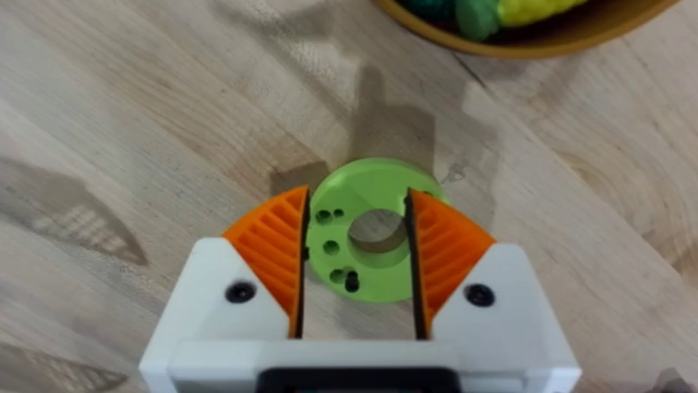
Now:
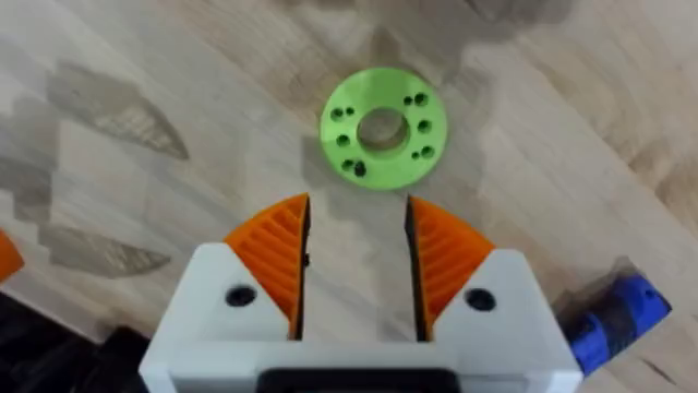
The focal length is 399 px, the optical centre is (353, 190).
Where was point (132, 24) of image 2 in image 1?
[77, 113]
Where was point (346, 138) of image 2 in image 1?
[335, 243]
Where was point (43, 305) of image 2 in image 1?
out of view
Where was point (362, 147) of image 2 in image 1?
[354, 254]
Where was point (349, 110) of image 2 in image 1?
[338, 212]
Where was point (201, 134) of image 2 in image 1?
[161, 236]
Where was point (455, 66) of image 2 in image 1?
[463, 155]
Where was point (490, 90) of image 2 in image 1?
[506, 182]
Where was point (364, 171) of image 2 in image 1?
[357, 284]
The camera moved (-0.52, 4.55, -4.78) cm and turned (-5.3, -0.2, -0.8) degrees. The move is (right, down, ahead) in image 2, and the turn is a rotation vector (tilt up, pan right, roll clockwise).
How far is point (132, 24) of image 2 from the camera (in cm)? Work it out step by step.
In image 1: (77, 113)
Lens distortion: small
Without the rotation = (77, 113) rotated by (5.3, 0.2, 0.8) degrees = (74, 70)
Disparity in x = 74 - 132 = -58 px
Pixels from centre = 74 - 353 = -279 px
Depth = (focal length * move right - pixels from centre * move ahead) / disparity = (399 * (-0.52) - (-279) * (-4.78)) / (-58) = (-207.48 - 1333.62) / (-58) = -1541.1 / (-58) = 26.6 cm
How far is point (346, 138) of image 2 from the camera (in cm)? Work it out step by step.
In image 1: (335, 243)
Lens distortion: small
Without the rotation = (335, 243) rotated by (5.3, 0.2, 0.8) degrees = (336, 206)
Disparity in y = 206 - 138 = 68 px
Pixels from centre = 206 - 190 = 16 px
Depth = (focal length * move down - pixels from centre * move ahead) / disparity = (399 * 4.55 - 16 * (-4.78)) / 68 = (1815.45 - (-76.48)) / 68 = 1891.93 / 68 = 27.8 cm
